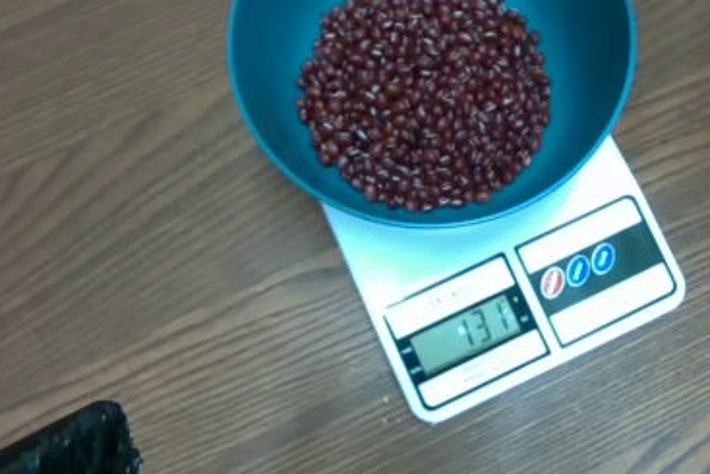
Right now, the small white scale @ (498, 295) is 22 cm from the gripper tips.
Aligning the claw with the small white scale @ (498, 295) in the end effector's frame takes 3 cm to the right and 10 cm down.
